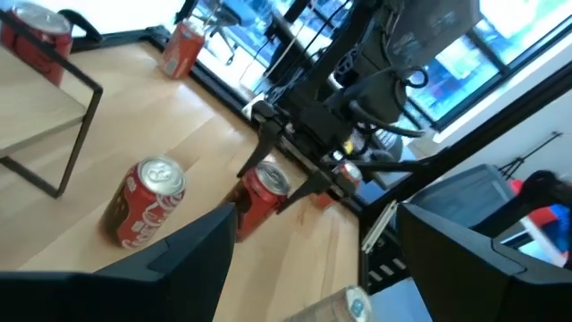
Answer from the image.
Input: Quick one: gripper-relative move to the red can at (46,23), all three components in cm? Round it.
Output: 31 centimeters left, 10 centimeters up, 29 centimeters forward.
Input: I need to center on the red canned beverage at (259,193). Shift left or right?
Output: Left.
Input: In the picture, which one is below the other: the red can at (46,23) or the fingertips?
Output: The fingertips.
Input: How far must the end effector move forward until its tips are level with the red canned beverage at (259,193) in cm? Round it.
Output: 22 centimeters.
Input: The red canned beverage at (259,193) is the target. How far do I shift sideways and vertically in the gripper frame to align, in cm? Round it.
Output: 5 centimeters left, 10 centimeters down.
